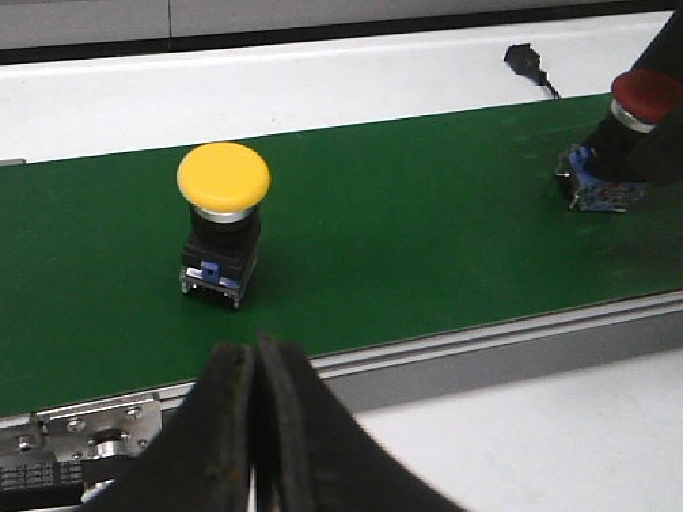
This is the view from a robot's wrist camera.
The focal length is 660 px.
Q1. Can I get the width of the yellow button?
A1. 1.4 inches

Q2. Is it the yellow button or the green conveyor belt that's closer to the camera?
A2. the yellow button

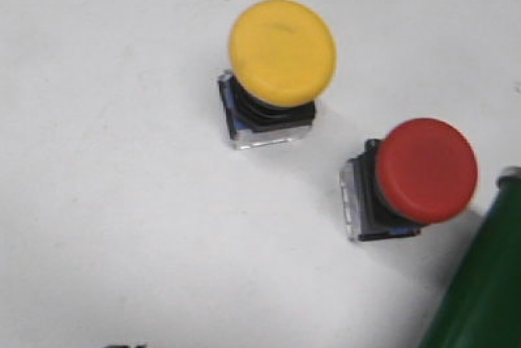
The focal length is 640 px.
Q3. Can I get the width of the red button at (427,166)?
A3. 1.5 inches

